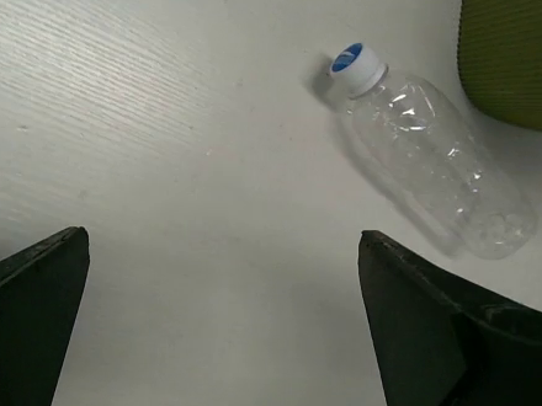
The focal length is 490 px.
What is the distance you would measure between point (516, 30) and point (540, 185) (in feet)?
0.622

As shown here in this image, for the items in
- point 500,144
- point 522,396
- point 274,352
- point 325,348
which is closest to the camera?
point 522,396

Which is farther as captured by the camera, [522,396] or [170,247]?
[170,247]

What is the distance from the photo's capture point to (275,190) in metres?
0.336

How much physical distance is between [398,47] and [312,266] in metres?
0.181

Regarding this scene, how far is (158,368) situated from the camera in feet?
1.014

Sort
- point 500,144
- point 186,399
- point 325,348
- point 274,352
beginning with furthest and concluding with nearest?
point 500,144, point 325,348, point 274,352, point 186,399

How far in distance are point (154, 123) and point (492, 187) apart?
0.300 metres

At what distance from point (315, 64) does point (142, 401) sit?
25.4 centimetres

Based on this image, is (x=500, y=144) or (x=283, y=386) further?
(x=500, y=144)

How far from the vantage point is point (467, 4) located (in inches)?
15.63

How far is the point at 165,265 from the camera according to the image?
0.303 m

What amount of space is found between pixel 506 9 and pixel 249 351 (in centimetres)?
31.5

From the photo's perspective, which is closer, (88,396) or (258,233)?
(88,396)

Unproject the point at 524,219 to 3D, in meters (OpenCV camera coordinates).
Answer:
(0.239, 0.015, 0.472)

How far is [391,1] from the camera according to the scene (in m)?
0.366

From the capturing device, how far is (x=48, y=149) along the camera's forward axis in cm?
25.9

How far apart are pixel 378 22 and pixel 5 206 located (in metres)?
0.285

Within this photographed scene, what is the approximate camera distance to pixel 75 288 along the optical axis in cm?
13.7

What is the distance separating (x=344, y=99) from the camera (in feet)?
1.167

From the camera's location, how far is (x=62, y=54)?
256mm

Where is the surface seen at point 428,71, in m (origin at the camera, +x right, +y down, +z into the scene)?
(0.126, -0.106, 0.394)

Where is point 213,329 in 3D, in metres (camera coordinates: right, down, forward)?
(-0.039, 0.085, 0.326)
